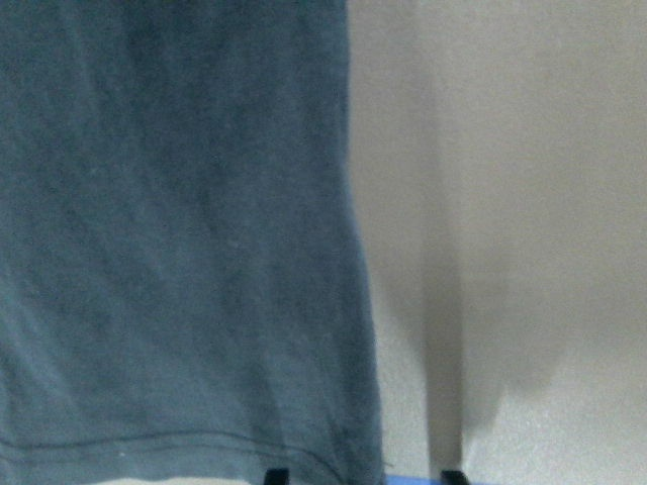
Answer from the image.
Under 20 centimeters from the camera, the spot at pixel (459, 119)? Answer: Yep.
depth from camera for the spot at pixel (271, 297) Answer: 13.2 centimeters.
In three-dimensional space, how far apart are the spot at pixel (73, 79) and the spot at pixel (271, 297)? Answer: 7.6 centimeters.
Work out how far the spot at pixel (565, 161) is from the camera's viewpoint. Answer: 10.7 centimeters.
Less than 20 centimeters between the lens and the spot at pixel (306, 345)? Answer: Yep.
